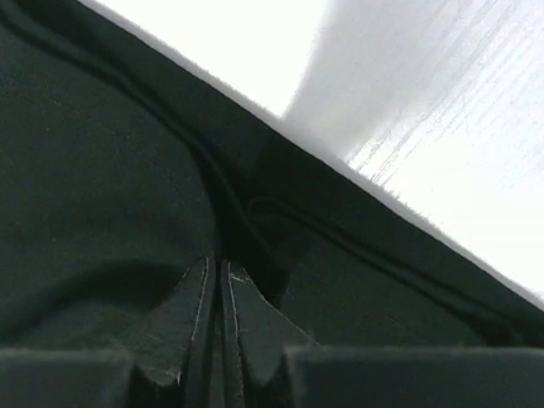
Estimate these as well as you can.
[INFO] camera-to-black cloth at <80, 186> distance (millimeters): 167
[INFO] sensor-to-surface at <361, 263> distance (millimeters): 168
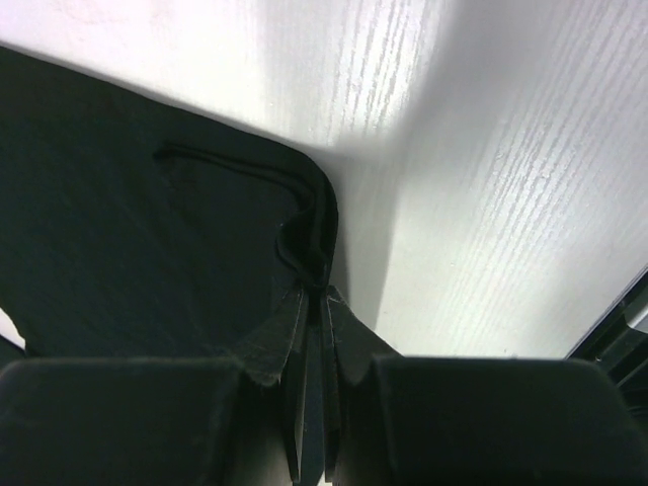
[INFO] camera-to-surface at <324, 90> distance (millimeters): 151
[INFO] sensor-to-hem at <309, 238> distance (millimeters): 180
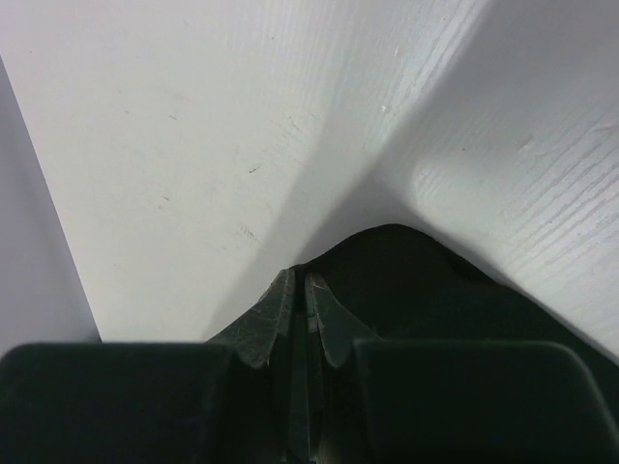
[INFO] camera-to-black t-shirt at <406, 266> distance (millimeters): 163
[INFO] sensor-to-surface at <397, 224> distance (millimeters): 189
